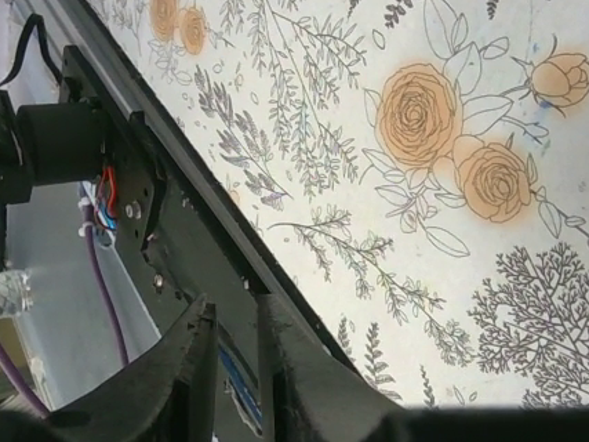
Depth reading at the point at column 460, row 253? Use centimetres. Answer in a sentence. It's about 22.7 cm away.
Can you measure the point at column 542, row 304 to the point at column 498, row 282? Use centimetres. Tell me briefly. About 1.7 cm apart.
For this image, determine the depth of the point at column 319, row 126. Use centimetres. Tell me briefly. Maybe 27.8 cm.
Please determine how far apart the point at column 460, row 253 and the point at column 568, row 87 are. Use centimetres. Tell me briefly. Roughly 6.9 cm.
